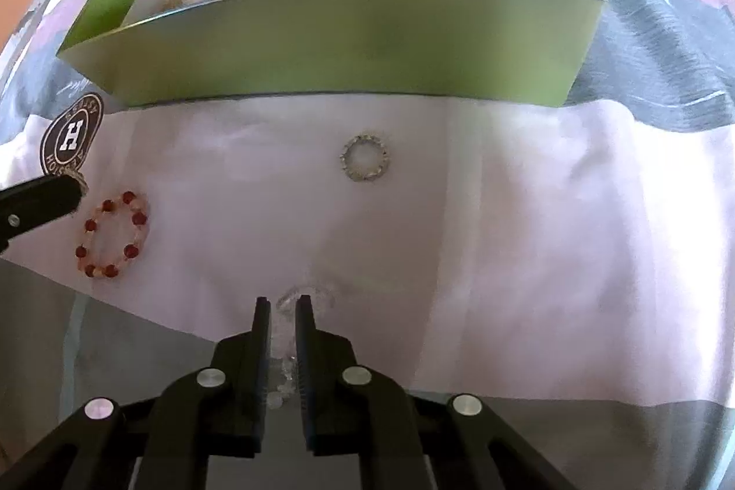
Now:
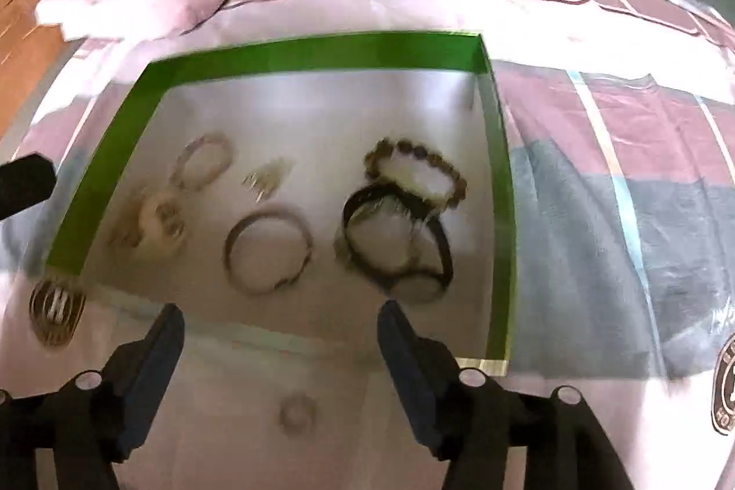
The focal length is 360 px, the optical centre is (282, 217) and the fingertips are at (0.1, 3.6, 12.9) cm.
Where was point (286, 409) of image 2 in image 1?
[352, 151]
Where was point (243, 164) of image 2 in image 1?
out of view
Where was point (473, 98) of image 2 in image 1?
out of view
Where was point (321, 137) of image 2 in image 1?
out of view
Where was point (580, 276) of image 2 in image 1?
[642, 31]
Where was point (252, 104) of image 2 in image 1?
out of view
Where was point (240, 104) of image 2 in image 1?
out of view
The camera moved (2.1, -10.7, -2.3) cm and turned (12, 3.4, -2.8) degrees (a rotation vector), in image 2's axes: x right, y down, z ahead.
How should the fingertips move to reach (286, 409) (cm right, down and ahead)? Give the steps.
Same point in image 1: (352, 151)
Lens distortion: too large to triangulate
Depth by eye: about 19.1 cm
Right of the camera: about 0.2 cm
Down from the camera: about 11.4 cm
From the fingertips = (right, down, depth) - fingertips = (0.2, 11.4, 19.1) - (0.1, 3.6, 12.9) = (0.1, 7.8, 6.2) cm
Between the fingers? no
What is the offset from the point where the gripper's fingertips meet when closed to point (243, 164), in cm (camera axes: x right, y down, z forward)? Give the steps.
Same point in image 1: out of view, so can't triangulate
Depth by eye: about 29.1 cm
Right of the camera = (x - centre x) * depth / focal length = (243 - 282) * 29.1 / 360 = -3.2 cm
Down from the camera = (y - centre y) * depth / focal length = (164 - 217) * 29.1 / 360 = -4.3 cm
From the fingertips = (right, down, depth) - fingertips = (-3.2, -4.3, 29.1) - (0.1, 3.6, 12.9) = (-3.3, -7.9, 16.2) cm
Between the fingers? no
